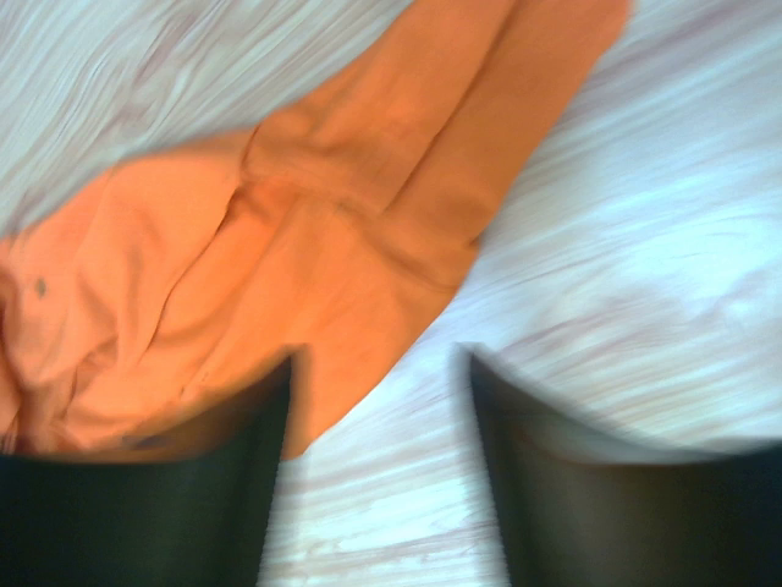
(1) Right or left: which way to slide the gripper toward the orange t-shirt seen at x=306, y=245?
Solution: Left
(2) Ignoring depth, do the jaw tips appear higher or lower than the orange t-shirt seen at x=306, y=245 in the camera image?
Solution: Lower
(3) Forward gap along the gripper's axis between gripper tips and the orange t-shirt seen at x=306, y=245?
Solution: 3.6 inches
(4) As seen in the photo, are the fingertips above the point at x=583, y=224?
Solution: No
